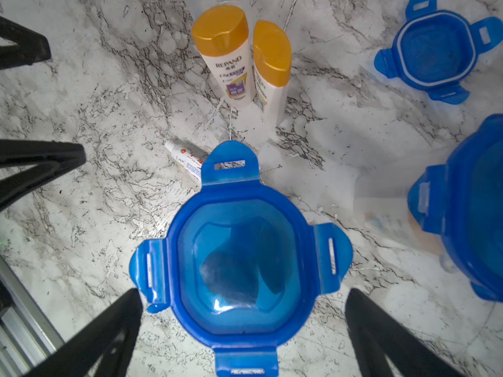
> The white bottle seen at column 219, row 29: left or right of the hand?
left
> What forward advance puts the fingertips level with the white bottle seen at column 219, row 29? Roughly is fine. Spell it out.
twelve centimetres
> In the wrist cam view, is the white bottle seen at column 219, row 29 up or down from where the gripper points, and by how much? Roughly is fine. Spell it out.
up eleven centimetres
